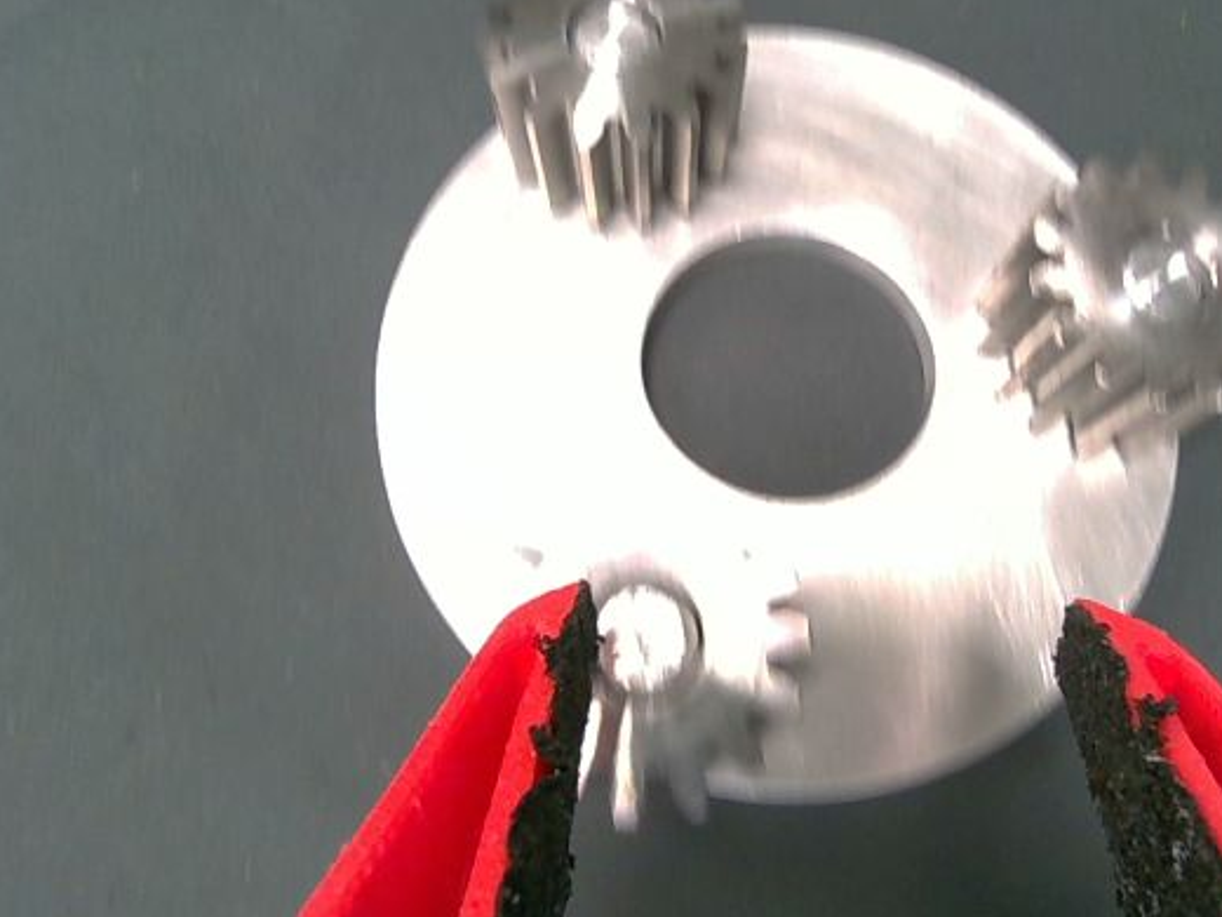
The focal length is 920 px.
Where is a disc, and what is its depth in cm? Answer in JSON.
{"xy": [532, 469], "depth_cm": 14.5}
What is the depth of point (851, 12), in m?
0.19
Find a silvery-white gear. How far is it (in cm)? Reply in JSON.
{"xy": [616, 45], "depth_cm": 14.1}
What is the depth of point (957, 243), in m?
0.17
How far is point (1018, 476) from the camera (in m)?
0.15
